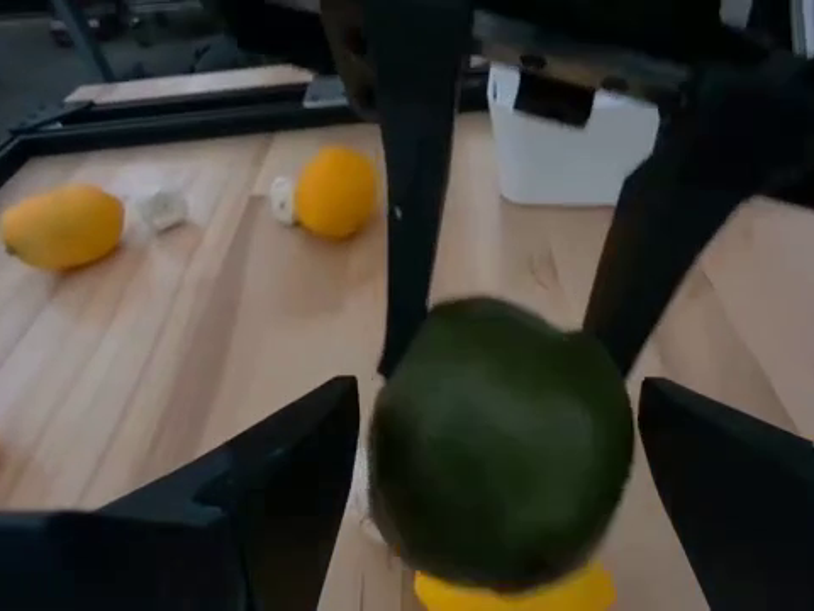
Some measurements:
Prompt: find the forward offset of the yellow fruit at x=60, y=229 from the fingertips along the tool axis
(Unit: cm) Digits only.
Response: 27.0

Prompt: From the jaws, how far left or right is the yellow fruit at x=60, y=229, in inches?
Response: left by 11.1

